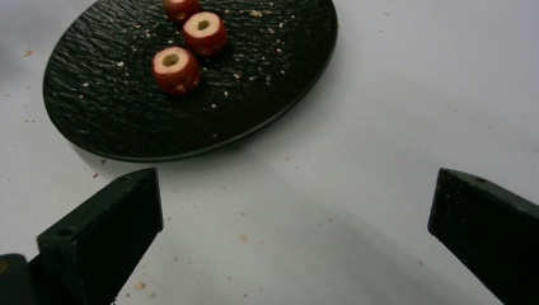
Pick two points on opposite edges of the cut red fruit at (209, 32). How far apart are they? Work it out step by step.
Real size ≈ 2.9 cm
Edge pixels: (186, 44), (223, 25)
Apparent size = √((223 - 186)² + (44 - 25)²) = 42 px
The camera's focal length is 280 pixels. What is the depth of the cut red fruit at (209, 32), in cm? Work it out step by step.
Depth = focal length × real size / apparent size = 280 × 2.9 / 42 = 19.3 cm
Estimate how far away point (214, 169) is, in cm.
16.3
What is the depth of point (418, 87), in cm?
17.4
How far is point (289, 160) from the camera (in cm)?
15.9
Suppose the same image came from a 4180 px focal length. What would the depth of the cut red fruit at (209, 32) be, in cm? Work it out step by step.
Depth = focal length × real size / apparent size = 4180 × 2.9 / 42 = 288.6 cm
